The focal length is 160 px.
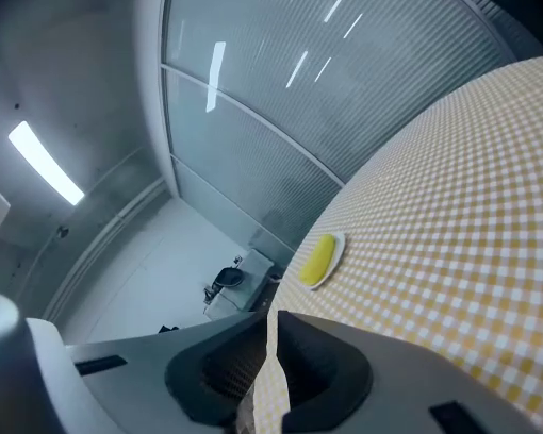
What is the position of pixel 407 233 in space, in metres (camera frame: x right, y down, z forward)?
(0.227, 0.023, 0.222)

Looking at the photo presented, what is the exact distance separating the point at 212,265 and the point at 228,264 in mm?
269

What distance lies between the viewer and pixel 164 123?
142.4 cm

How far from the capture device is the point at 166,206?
2.691 metres

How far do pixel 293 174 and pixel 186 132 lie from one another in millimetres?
1141

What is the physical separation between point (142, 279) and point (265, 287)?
210.3 cm

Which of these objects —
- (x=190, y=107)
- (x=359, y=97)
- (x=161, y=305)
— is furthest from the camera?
(x=161, y=305)

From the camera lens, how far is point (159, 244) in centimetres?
241.4

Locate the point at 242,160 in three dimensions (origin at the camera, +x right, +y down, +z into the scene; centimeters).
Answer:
(-24.1, -47.5, 130.7)

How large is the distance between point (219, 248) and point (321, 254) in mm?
2540

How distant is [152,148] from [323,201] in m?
2.388

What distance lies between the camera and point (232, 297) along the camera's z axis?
2.089m

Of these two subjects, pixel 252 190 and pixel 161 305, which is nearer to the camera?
pixel 252 190

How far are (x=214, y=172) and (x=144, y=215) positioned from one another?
196.8 centimetres

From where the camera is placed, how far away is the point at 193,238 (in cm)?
260.7

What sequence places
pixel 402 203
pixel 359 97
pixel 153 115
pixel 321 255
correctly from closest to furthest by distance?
pixel 402 203, pixel 321 255, pixel 359 97, pixel 153 115

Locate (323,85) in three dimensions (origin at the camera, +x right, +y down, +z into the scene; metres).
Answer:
(0.245, -0.641, 0.655)

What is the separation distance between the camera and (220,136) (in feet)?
4.072

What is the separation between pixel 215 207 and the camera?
7.274ft

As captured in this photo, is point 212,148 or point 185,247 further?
point 185,247

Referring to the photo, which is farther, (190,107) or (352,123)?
(190,107)

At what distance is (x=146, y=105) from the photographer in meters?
1.360

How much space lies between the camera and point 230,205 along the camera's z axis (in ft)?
6.411
